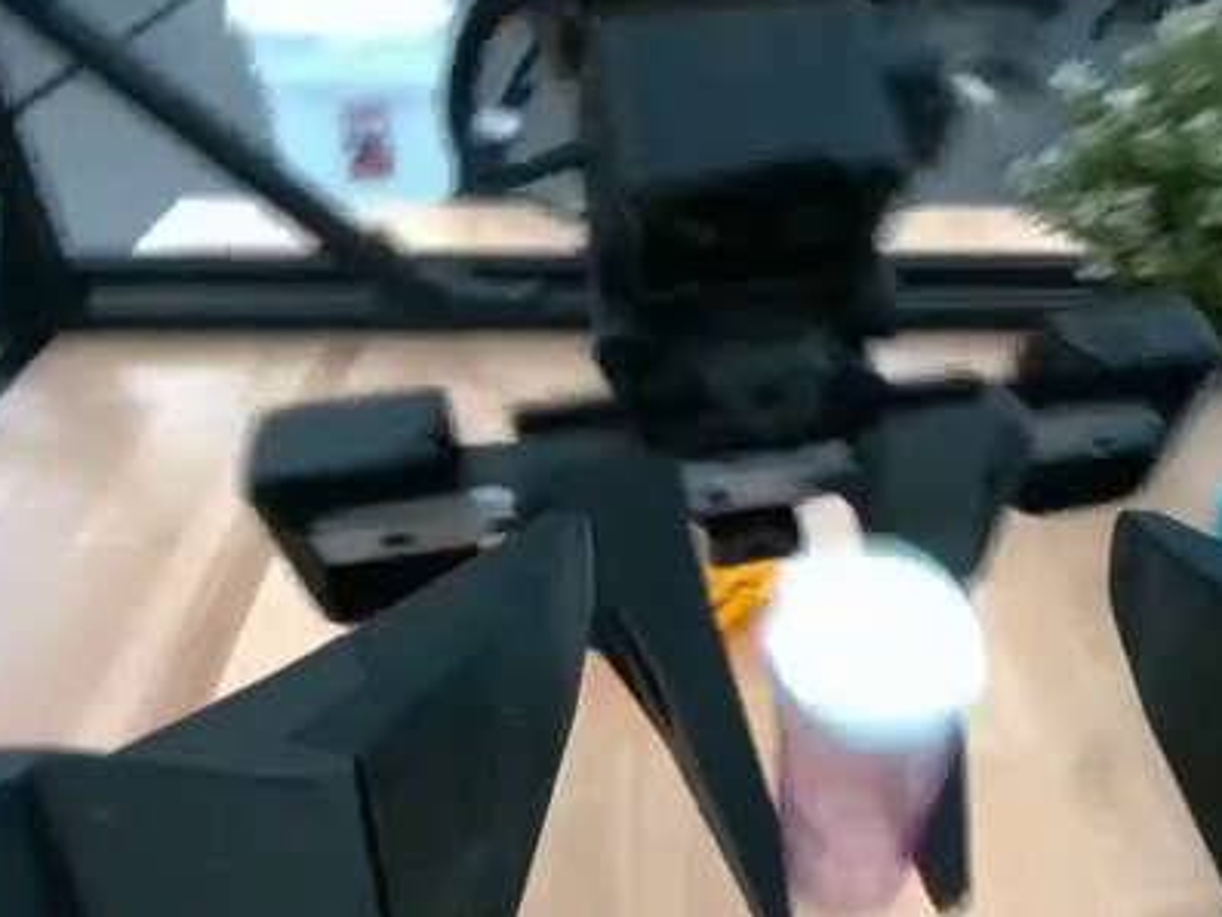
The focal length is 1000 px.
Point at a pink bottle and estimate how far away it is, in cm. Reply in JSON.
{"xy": [875, 644], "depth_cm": 12.0}
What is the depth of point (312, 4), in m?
2.025
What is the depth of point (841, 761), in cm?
12.1
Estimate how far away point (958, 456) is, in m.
0.174
